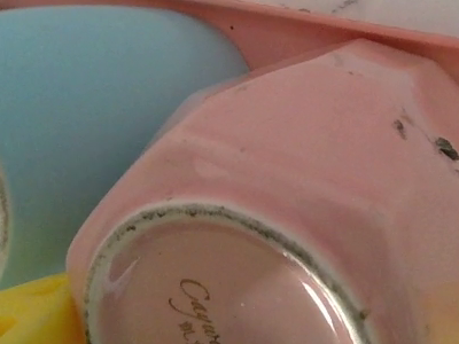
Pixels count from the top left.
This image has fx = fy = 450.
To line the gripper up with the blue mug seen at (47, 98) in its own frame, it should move 0.05 m left and 0.04 m up.
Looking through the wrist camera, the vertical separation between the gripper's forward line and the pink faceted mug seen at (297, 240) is 0.04 m up.
